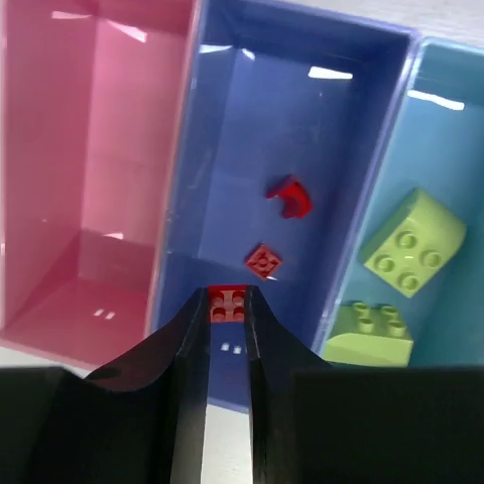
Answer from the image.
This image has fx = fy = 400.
**On which side, left or right, of the fingers is the joined pink bin at x=96, y=70?**
left

**how far left or right do the fingers have to go to be in line with the yellow-green brick at x=424, y=234
Round it.**
right 0.10 m

**Project the fingertip-to-joined pink bin at x=96, y=70 vector onto the approach axis: how long is it? Round it.**
0.13 m

**Does reaching the small red lego at x=262, y=261 mean moving the hand left or right?**
right

